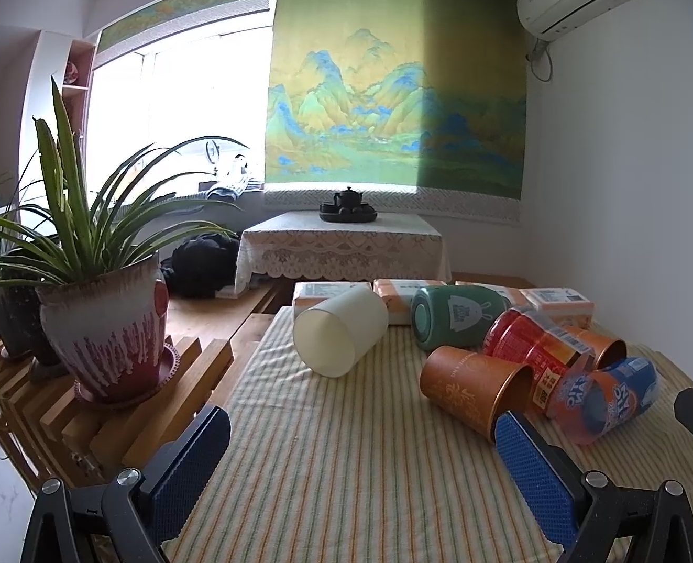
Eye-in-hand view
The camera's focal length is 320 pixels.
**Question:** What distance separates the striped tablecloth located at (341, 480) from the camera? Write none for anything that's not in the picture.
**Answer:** 0.199m

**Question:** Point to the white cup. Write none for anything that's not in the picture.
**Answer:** (341, 330)

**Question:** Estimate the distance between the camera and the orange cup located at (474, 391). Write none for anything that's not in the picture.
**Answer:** 0.225m

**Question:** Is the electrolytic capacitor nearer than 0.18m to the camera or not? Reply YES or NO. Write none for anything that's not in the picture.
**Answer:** none

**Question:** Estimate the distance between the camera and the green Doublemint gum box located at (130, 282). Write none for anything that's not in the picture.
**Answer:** none

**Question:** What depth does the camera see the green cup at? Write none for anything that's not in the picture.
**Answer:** 0.344m

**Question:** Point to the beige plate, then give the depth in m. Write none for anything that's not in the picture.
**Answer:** none

